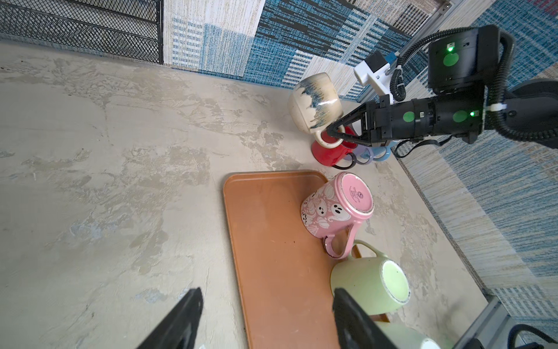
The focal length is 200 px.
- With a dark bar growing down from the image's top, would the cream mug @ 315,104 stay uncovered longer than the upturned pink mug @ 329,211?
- No.
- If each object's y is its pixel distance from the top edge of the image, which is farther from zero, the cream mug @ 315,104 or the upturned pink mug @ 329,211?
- The upturned pink mug.
